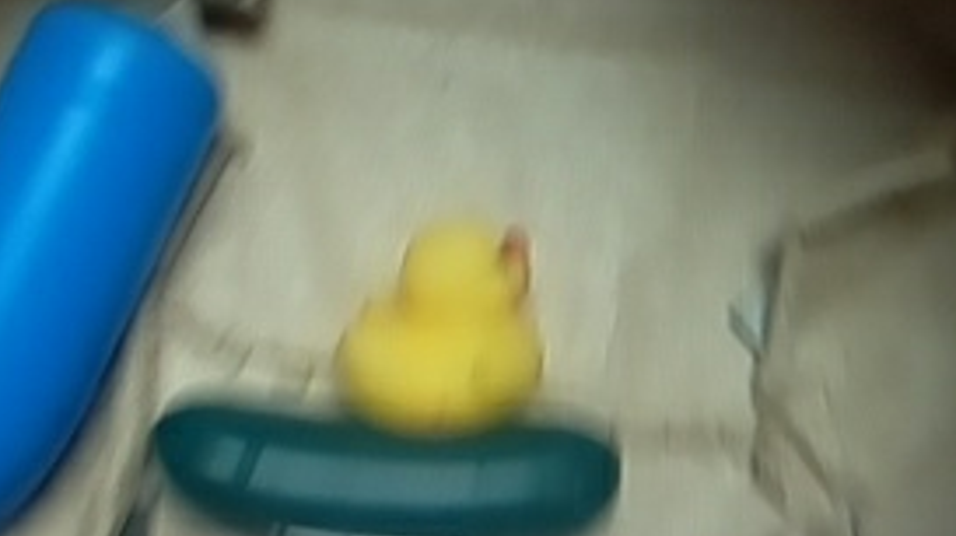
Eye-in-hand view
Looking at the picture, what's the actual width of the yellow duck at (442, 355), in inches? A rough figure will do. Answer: It measures about 1 inch.
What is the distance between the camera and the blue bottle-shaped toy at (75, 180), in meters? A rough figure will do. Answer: Depth: 0.17 meters.
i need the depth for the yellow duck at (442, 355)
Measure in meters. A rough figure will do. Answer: Maybe 0.18 meters.
